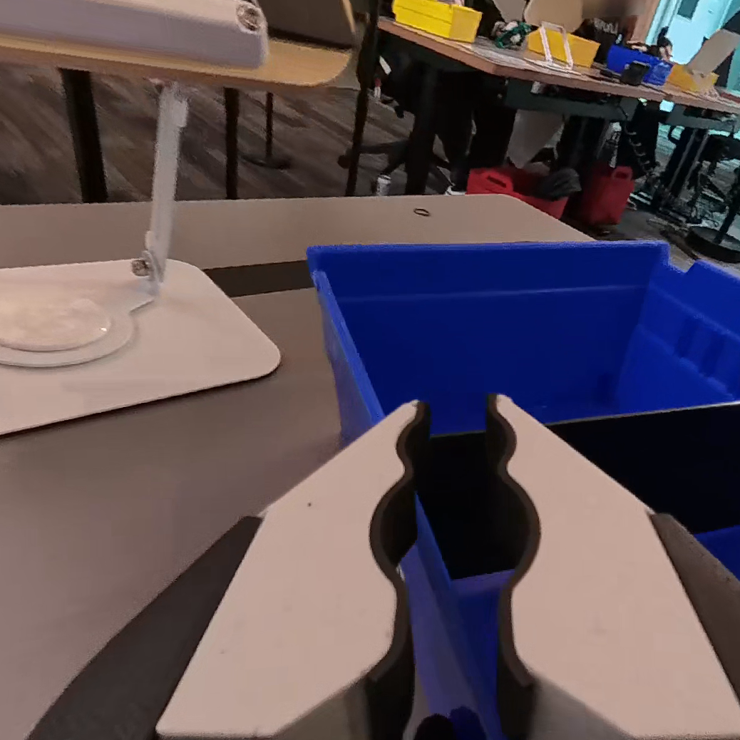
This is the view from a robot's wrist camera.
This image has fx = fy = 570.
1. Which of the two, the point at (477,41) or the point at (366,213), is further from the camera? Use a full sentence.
Of the point at (477,41) and the point at (366,213), the one with the larger depth is the point at (477,41).
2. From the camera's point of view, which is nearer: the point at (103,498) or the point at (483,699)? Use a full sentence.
Comparing the point at (103,498) and the point at (483,699), the smaller distance from the camera belongs to the point at (483,699).
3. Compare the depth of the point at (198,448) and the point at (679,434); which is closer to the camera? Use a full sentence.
Comparing the point at (198,448) with the point at (679,434), the nearer to the camera is the point at (679,434).
